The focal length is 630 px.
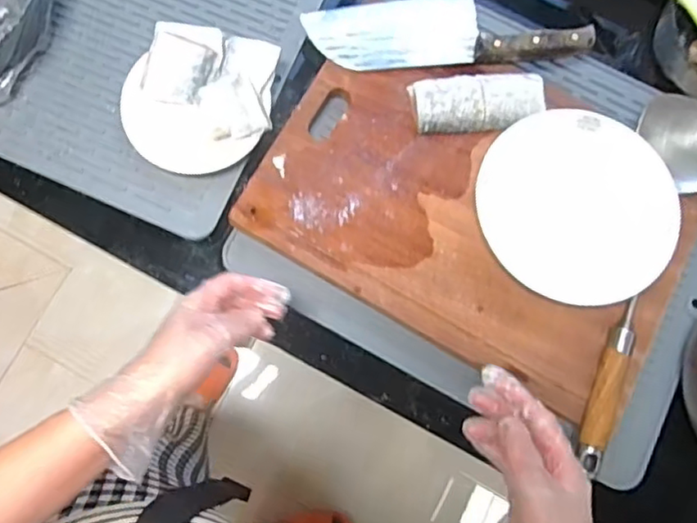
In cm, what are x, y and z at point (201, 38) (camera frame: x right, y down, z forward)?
(-14.9, -22.4, 60.6)

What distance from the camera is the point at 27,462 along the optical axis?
0.40m

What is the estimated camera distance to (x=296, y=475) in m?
1.35

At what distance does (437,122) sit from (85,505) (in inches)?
18.43

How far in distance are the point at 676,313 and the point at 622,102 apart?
0.23 m

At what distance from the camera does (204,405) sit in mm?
1264

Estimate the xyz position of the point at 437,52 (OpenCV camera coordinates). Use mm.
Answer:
(91, -216, 645)

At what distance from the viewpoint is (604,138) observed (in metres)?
0.63

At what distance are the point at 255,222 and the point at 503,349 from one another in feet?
0.85

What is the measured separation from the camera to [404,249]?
0.61 meters

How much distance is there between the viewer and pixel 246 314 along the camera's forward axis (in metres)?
0.48

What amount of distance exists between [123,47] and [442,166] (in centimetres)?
36.5

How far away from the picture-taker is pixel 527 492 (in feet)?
1.47

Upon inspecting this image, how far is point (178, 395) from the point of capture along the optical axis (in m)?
0.44

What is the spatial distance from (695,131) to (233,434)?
3.203 ft

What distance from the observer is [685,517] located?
1271mm

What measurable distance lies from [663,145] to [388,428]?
0.83 meters

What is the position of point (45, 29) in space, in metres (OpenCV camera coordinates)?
(-0.326, -0.249, 0.629)
